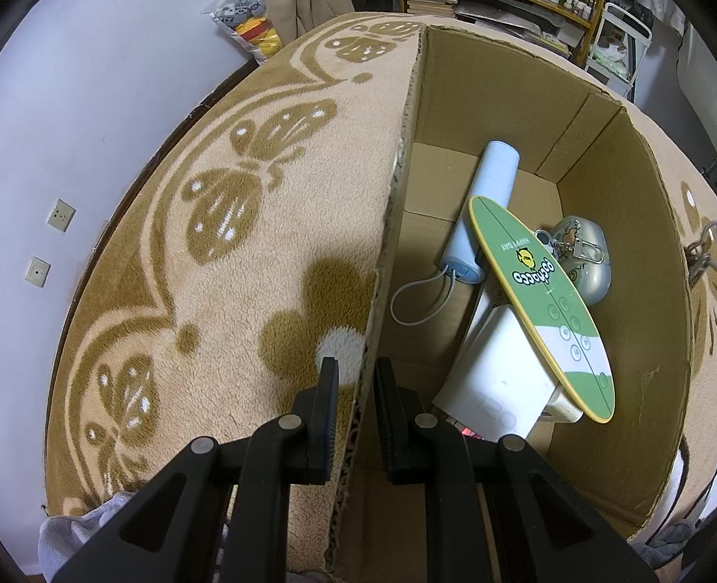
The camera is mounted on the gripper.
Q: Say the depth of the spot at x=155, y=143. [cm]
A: About 73.9 cm from the camera.
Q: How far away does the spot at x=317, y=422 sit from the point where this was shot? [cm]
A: It's about 7.9 cm away.
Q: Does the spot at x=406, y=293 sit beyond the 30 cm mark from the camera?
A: No.
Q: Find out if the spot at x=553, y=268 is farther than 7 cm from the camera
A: Yes.
